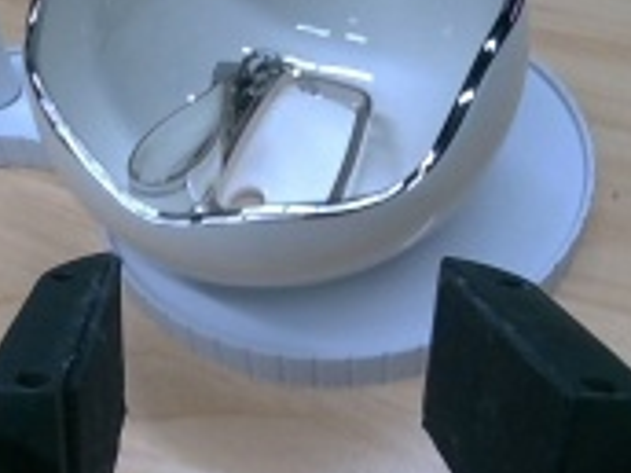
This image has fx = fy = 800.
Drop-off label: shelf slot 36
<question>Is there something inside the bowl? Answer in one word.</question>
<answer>Yes</answer>
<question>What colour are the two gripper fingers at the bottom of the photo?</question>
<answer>The gripper fingers are black.</answer>
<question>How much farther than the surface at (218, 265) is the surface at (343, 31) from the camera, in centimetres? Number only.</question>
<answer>6.7</answer>
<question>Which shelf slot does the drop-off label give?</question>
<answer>The label gives shelf slot 36.</answer>
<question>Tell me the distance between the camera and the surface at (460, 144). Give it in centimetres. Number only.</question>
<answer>19.6</answer>
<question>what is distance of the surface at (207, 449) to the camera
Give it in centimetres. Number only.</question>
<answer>22.9</answer>
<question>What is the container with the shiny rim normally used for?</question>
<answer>Holding food or small items</answer>
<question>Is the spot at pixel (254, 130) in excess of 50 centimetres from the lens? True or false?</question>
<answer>False</answer>
